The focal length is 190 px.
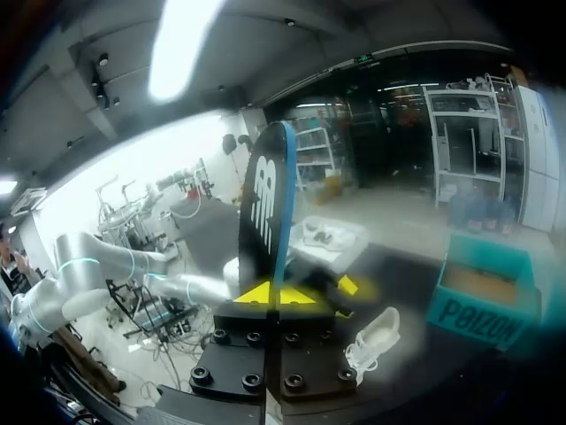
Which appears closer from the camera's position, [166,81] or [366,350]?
[366,350]

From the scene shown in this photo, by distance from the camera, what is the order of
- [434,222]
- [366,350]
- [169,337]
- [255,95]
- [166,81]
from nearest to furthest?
[366,350] < [169,337] < [434,222] < [166,81] < [255,95]

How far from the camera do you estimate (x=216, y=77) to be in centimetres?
330.9

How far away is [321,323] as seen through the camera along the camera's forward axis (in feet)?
0.233

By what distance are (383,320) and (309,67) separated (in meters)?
4.312

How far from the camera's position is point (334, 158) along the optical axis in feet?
11.676

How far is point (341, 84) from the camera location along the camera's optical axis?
3.224 m

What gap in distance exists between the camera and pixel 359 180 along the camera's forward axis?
387.7 cm

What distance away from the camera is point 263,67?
135.83 inches

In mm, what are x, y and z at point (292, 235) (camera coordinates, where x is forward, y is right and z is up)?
(1012, 81, -112)

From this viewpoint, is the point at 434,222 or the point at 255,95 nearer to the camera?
the point at 434,222

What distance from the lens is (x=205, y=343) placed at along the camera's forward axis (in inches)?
50.50

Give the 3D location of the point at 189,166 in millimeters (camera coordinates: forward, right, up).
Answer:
(1530, -796, 432)

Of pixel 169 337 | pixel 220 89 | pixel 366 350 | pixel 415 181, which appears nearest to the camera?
pixel 366 350

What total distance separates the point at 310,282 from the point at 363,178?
4251 millimetres

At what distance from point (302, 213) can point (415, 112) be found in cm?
309.1

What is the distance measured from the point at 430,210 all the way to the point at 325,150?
2.397m

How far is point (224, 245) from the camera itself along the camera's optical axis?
1258 mm

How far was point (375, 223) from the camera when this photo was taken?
2377 mm

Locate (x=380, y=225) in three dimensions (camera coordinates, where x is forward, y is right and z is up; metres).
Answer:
(2.288, 1.421, -0.148)

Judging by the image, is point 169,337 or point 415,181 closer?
point 169,337

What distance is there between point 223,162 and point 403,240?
4.355 metres

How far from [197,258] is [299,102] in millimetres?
4540
